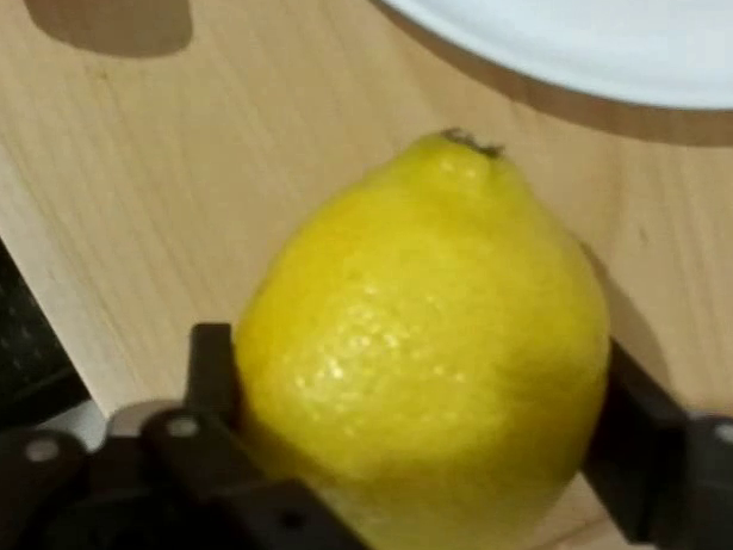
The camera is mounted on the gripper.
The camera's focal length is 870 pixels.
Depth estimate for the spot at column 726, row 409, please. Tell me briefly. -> The spot at column 726, row 409 sits 23 centimetres from the camera.
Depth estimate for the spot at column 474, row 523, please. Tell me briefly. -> The spot at column 474, row 523 sits 14 centimetres from the camera.
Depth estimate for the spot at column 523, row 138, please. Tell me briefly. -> The spot at column 523, row 138 sits 20 centimetres from the camera.
